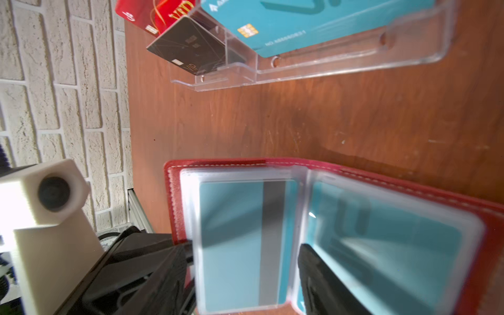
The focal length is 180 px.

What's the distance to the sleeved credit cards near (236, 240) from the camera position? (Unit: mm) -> 100 mm
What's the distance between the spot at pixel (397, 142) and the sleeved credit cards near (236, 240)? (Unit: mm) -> 92 mm
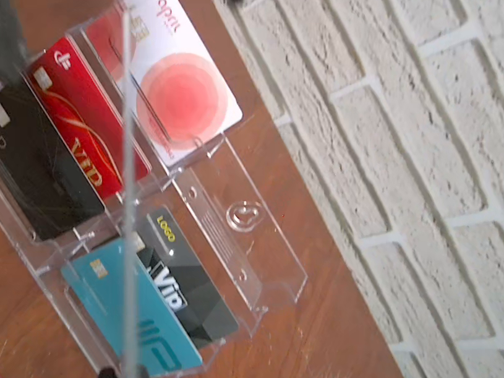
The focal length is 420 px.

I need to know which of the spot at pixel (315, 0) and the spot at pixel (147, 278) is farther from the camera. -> the spot at pixel (315, 0)
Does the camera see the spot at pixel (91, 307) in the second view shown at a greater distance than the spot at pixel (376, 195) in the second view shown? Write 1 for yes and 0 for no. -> 0
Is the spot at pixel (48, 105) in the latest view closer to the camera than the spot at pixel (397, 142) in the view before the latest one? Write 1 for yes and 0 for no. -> 0
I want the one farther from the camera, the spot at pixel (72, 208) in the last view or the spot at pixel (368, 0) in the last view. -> the spot at pixel (368, 0) in the last view
